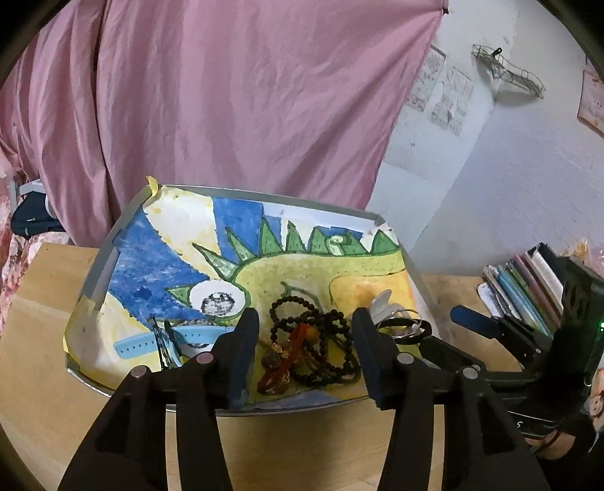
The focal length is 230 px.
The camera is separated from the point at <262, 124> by 593 millimeters.
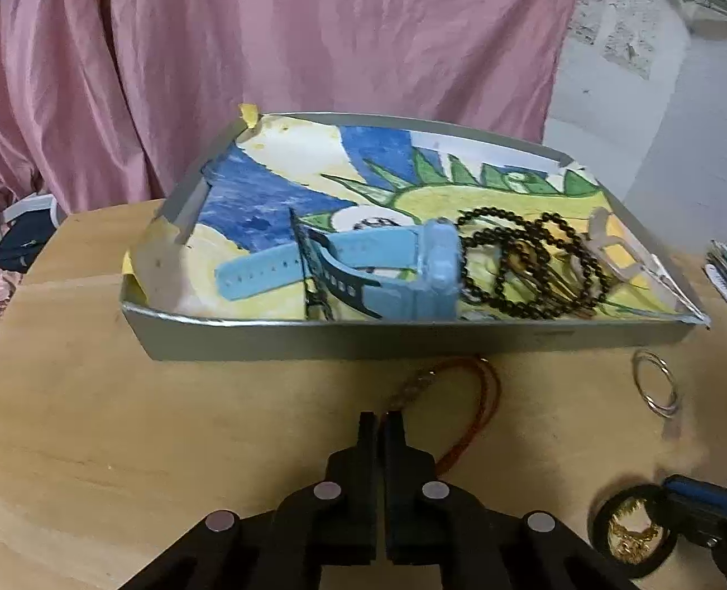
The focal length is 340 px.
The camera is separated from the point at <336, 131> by 299 millimeters.
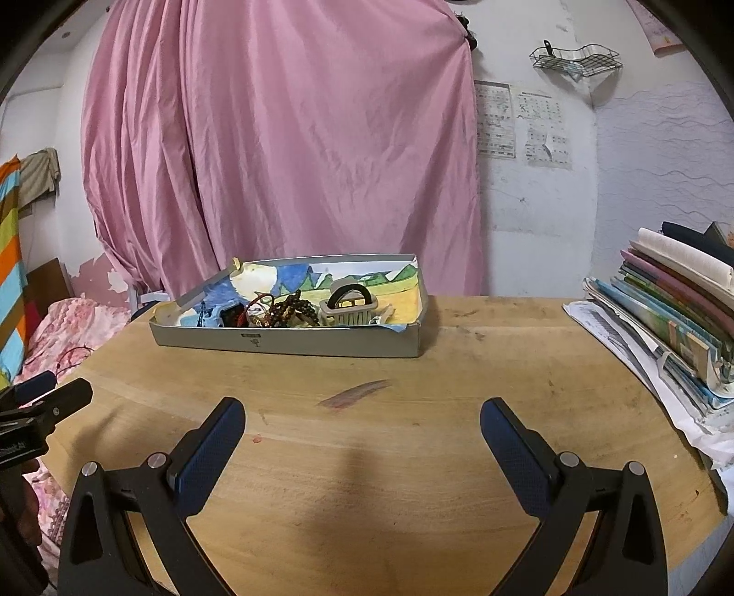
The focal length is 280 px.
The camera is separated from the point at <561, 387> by 199 millimeters.
